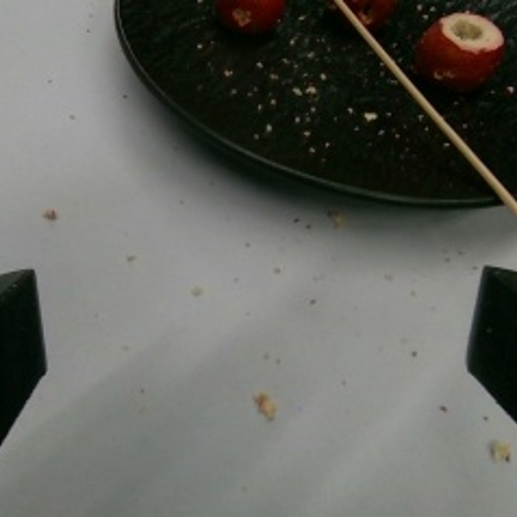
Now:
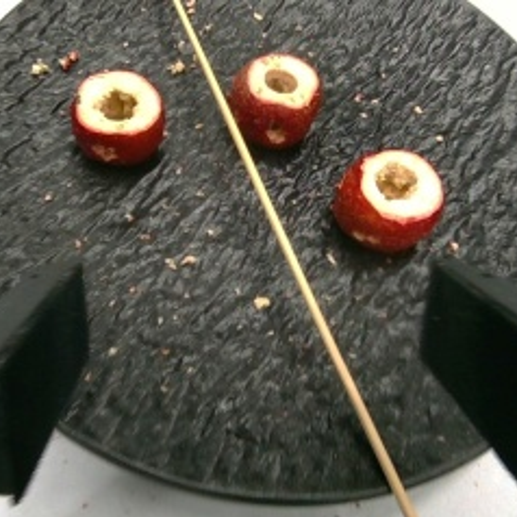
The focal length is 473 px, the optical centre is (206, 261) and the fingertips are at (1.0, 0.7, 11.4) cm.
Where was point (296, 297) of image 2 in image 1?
[396, 114]
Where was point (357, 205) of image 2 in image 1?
[440, 45]
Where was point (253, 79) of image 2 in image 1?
out of view
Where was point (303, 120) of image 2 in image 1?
[388, 3]
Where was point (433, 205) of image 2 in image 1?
[497, 43]
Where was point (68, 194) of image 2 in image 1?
[214, 46]
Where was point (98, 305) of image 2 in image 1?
[250, 108]
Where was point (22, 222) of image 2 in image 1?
[185, 55]
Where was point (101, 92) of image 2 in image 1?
out of view
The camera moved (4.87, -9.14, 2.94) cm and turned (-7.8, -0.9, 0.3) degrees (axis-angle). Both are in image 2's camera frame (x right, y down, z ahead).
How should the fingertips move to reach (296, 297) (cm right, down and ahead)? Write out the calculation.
Same point in image 1: (396, 114)
Lens distortion: small
Without the rotation = (396, 114) rotated by (7.8, 0.9, -0.3) degrees = (414, 37)
Parallax in y = 37 - 297 = -260 px
Pixels from centre = 37 - 261 = -224 px
Depth = (focal length · move down - pixels from centre · move ahead) / parallax = (473 · (-9.14) - (-224) · 2.94) / (-260) = (-4323.22 - (-658.56)) / (-260) = -3664.66 / (-260) = 14.1 cm
Right of the camera = (x - centre x) · depth / focal length = (296 - 206) · 14.1 / 473 = 2.7 cm
Down from the camera = (y - centre y) · depth / focal length = (297 - 261) · 14.1 / 473 = 1.1 cm
Offset = (right, down, depth) - fingertips = (2.7, 1.1, 14.1) - (1.0, 0.7, 11.4) = (1.7, 0.4, 2.7) cm
Between the fingers? no
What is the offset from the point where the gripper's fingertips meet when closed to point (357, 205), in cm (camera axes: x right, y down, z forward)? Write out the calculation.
Same point in image 1: (440, 45)
Lens distortion: small
Without the rotation = (440, 45) rotated by (7.8, 0.9, -0.3) degrees = (466, -42)
Parallax in y = -42 - 205 = -247 px
Pixels from centre = -42 - 261 = -303 px
Depth = (focal length · move down - pixels from centre · move ahead) / parallax = (473 · (-9.14) - (-303) · 2.94) / (-247) = (-4323.22 - (-890.82)) / (-247) = -3432.4 / (-247) = 13.9 cm
Right of the camera = (x - centre x) · depth / focal length = (357 - 206) · 13.9 / 473 = 4.4 cm
Down from the camera = (y - centre y) · depth / focal length = (205 - 261) · 13.9 / 473 = -1.6 cm
Offset = (right, down, depth) - fingertips = (4.4, -1.6, 13.9) - (1.0, 0.7, 11.4) = (3.4, -2.3, 2.5) cm
Between the fingers? no
